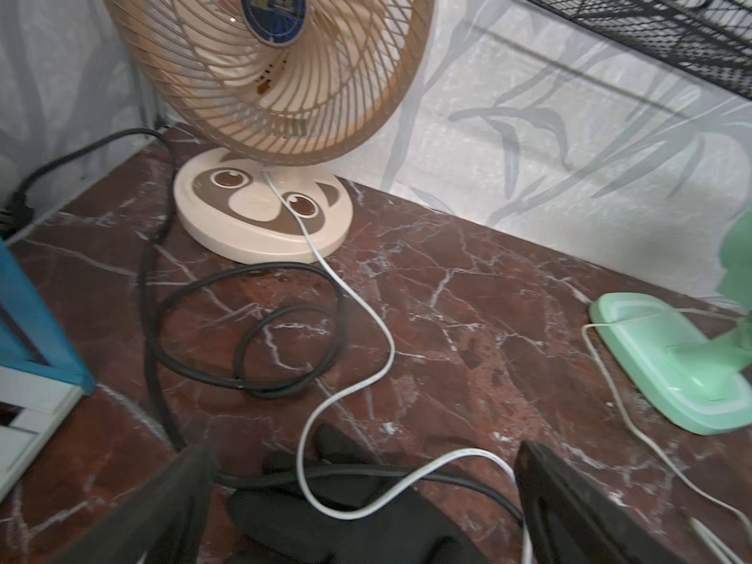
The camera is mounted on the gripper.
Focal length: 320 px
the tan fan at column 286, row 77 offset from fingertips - left: 63 mm / up: 110 mm / forward: 235 mm
